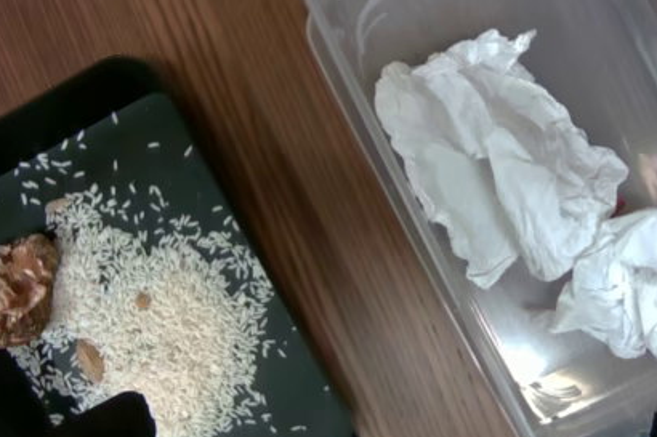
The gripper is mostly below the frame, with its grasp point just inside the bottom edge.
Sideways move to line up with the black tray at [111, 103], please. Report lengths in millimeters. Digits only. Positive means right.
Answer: -174
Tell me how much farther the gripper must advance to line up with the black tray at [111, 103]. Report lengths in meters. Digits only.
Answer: 0.239
